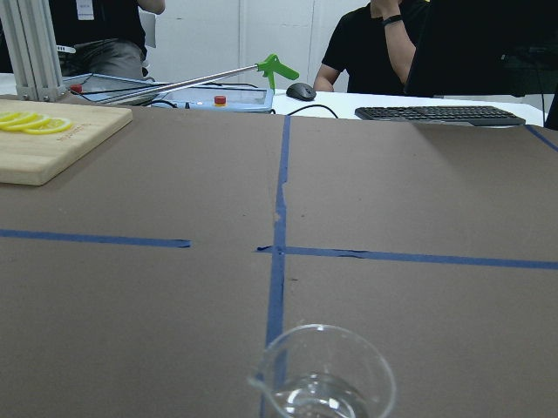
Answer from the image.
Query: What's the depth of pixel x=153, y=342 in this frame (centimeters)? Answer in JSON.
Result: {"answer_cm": 23.7}
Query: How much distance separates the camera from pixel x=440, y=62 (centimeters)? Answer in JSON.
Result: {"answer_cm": 70.2}
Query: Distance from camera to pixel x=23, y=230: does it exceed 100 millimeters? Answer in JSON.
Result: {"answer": true}
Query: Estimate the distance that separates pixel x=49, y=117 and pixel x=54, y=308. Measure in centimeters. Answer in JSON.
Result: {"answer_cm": 35.0}
